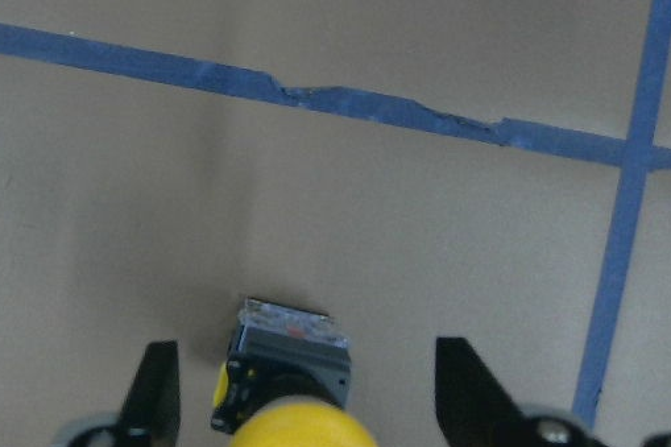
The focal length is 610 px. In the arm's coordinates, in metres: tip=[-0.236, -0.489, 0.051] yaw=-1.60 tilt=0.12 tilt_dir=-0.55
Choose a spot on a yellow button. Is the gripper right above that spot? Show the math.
Yellow button: pixel (297, 431)
Spot straight below the gripper: (297, 349)
Gap right in the image: about -0.005 m
Gap up in the image: about -0.007 m
Image right, in the arm's axes = (cos(yaw), sin(yaw)) = (cos(-1.60), sin(-1.60)) = (-0.029, -1.000)
Image up, in the arm's axes = (-sin(yaw), cos(yaw)) = (1.000, -0.029)
Move = gap right * image right + gap up * image up = -0.005 * (-0.029, -1.000) + (-0.007) * (1.000, -0.029) = (-0.007, 0.005) m
Target = tip + move = (-0.236, -0.489) + (-0.007, 0.005) = (-0.243, -0.484) m
Length of the move = sqrt((-0.007)^2 + 0.005^2) = 0.009 m
Lined up (within 0.02 m)? 0.009 < 0.02, so yes
